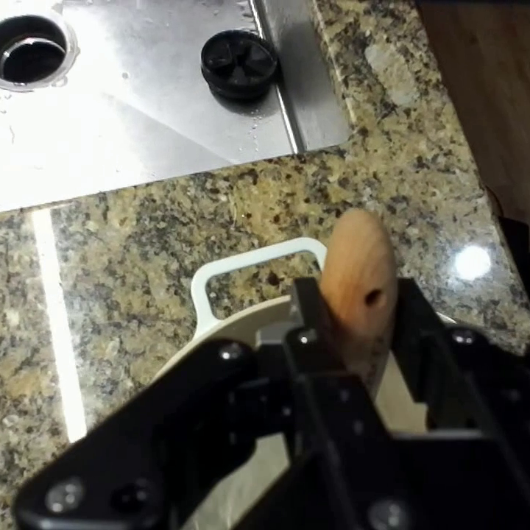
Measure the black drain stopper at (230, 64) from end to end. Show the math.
Physical size ~ 8.4 cm
Edges: (202, 64), (278, 64)
Size in pixels = 278 - 202 = 76 px
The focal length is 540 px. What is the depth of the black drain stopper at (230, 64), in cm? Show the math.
Depth = focal length * physical size / size in pixels = 540 * 8.4 / 76 = 59.7 cm
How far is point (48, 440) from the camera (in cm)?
35.5
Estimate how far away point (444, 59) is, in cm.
149.9
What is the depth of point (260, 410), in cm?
12.6
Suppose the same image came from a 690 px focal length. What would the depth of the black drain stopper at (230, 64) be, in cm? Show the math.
Depth = focal length * physical size / size in pixels = 690 * 8.4 / 76 = 76.3 cm
